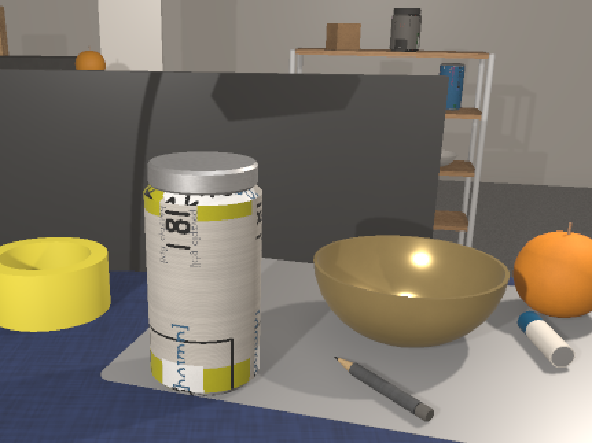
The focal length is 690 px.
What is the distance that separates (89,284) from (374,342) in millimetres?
237

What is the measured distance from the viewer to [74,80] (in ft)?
3.193

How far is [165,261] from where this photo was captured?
1.400 feet

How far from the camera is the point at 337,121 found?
100.9cm

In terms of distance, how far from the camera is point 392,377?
1.606ft

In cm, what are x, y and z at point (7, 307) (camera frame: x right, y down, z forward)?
(-23.2, 6.9, 53.7)

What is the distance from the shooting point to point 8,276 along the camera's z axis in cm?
52.8

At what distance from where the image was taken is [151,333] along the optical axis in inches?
17.95

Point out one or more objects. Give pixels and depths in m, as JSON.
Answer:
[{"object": "pen", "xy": [388, 390], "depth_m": 0.457}, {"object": "bowl", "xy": [410, 277], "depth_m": 0.620}, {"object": "jar", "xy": [203, 270], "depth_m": 0.423}]

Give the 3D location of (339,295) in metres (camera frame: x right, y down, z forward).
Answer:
(0.033, 0.055, 0.509)

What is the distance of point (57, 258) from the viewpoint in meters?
0.617

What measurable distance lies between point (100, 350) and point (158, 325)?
0.095 meters

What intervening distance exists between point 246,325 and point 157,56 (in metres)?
1.563

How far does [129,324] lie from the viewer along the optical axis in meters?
0.560
